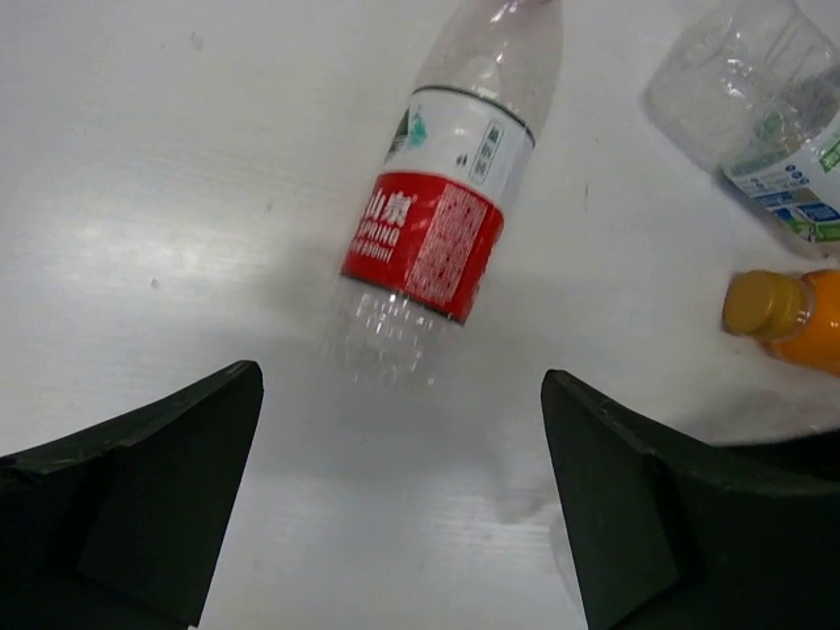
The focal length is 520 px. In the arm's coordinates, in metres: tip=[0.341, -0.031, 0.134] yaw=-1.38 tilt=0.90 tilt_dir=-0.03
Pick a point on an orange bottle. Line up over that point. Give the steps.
Orange bottle: pixel (785, 311)
Where the gripper would land: (348, 348)
Error right in the picture ≈ 0.239 m
Error up in the picture ≈ 0.021 m
Picture right, in the arm's axes = (cos(yaw), sin(yaw)) = (cos(-1.38), sin(-1.38)) = (0.190, -0.982)
Picture up, in the arm's axes = (-sin(yaw), cos(yaw)) = (0.982, 0.190)
Move = error right × picture right + error up × picture up = 0.239 × (0.190, -0.982) + 0.021 × (0.982, 0.190) = (0.066, -0.231) m
New position = tip + move = (0.341, -0.031) + (0.066, -0.231) = (0.407, -0.262) m
Length of the move = √(0.066² + (-0.231)²) = 0.240 m
Lined up before the move (within 0.02 m)? 0.240 ≥ 0.02, so no
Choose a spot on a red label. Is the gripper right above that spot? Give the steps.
Red label: pixel (427, 235)
Where the gripper would land: (348, 348)
Error right in the picture ≈ 0.024 m
Error up in the picture ≈ 0.050 m
Picture right, in the arm's axes = (cos(yaw), sin(yaw)) = (cos(-1.38), sin(-1.38)) = (0.190, -0.982)
Picture up, in the arm's axes = (-sin(yaw), cos(yaw)) = (0.982, 0.190)
Move = error right × picture right + error up × picture up = 0.024 × (0.190, -0.982) + 0.050 × (0.982, 0.190) = (0.054, -0.014) m
New position = tip + move = (0.341, -0.031) + (0.054, -0.014) = (0.395, -0.045) m
Length of the move = √(0.054² + (-0.014)²) = 0.056 m
Lined up (within 0.02 m)? 0.056 ≥ 0.02, so no
